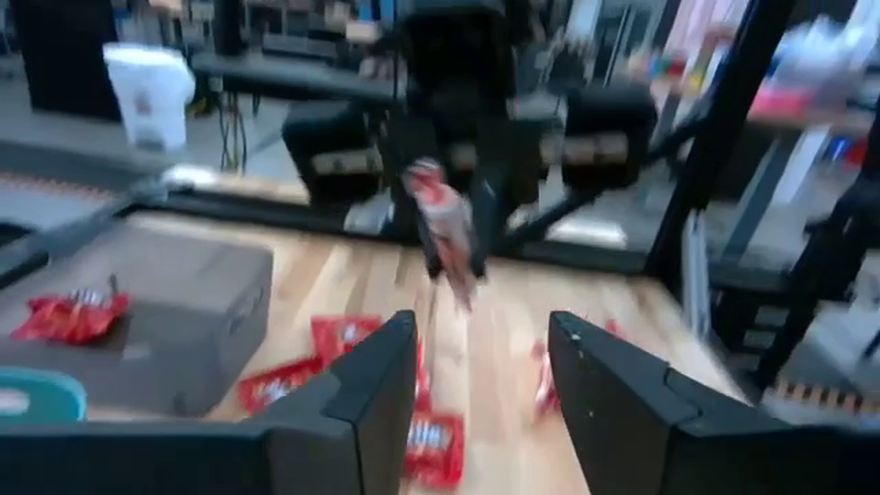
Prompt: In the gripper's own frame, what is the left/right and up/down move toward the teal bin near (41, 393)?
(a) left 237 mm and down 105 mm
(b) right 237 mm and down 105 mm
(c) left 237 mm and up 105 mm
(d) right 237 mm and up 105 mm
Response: a

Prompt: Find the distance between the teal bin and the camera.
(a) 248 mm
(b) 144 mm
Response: a

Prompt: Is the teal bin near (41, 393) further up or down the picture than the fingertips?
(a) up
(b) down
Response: b

